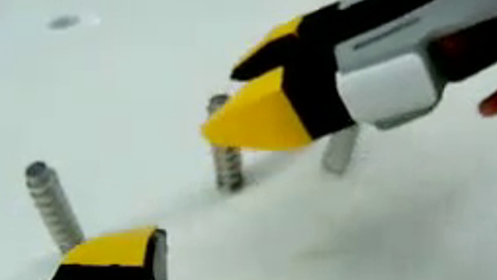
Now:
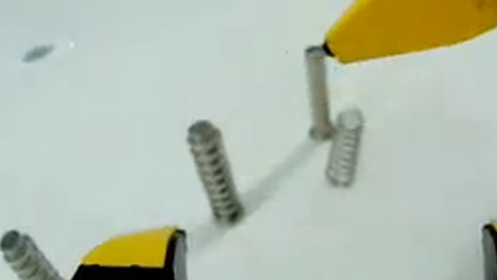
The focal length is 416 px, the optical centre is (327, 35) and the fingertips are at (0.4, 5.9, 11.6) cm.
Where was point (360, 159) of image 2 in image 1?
[356, 151]
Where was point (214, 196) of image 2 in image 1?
[220, 164]
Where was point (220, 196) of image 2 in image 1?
[226, 164]
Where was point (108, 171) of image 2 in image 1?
[123, 133]
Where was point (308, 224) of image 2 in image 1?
[305, 206]
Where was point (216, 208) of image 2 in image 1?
[220, 176]
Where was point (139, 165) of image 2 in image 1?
[153, 131]
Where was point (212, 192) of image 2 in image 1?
[219, 160]
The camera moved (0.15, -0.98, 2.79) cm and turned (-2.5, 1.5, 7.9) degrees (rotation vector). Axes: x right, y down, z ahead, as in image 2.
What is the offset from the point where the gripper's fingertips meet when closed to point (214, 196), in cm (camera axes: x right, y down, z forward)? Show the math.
In image 1: (220, 164)
Lens distortion: too large to triangulate
Depth ≈ 18.1 cm
Right of the camera ≈ -5.3 cm
Down from the camera ≈ 7.6 cm
Offset = (right, down, depth) - fingertips = (-5.3, 7.6, 18.1) - (0.4, 5.9, 11.6) = (-5.7, 1.7, 6.5) cm
Between the fingers? no
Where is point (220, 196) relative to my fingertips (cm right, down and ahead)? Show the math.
In image 1: (226, 164)
Lens distortion: too large to triangulate
Depth ≈ 18.2 cm
Right of the camera ≈ -5.1 cm
Down from the camera ≈ 7.7 cm
Offset = (right, down, depth) - fingertips = (-5.1, 7.7, 18.2) - (0.4, 5.9, 11.6) = (-5.5, 1.8, 6.6) cm
Between the fingers? no
